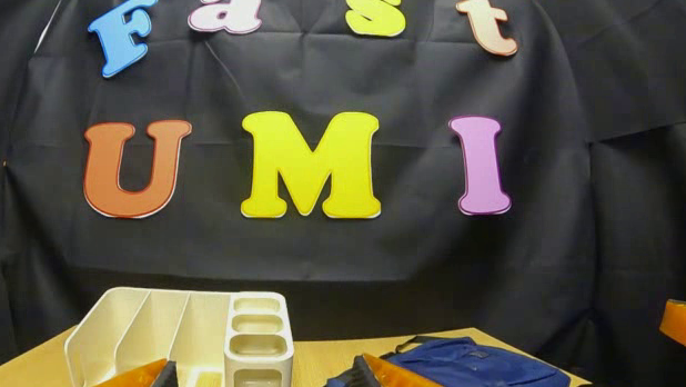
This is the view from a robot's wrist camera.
Could you check which is nearer to the camera, the bookless-looking bookshelf at <185, 350> or pixel <114, 87>?
A. pixel <114, 87> B. the bookless-looking bookshelf at <185, 350>
Answer:
B
Estimate how far from the lens pixel <248, 71> is.
A. 0.861 m B. 0.437 m
Answer:
A
So how far is the bookless-looking bookshelf at <185, 350> from pixel <36, 125>?
A. 0.432 m B. 0.226 m C. 0.825 m
Answer:
C
Pixel <340, 359> vs pixel <118, 39>: is the first one farther from the camera?
A. Yes B. No
Answer:
B
How far does pixel <36, 125> lie from the point of view of this shot?
A. 0.708 m B. 1.554 m C. 0.478 m D. 1.049 m
Answer:
A
Looking at this photo, what's the depth of pixel <332, 235>?
A. 0.838 m B. 0.525 m
Answer:
A
how far between pixel <248, 71> and pixel <340, 359>
A. 0.243 m B. 0.365 m C. 0.823 m D. 0.548 m
Answer:
C
Find the distance between pixel <209, 131> and the camera.
A. 0.380 m B. 0.822 m C. 0.559 m D. 0.258 m
Answer:
B
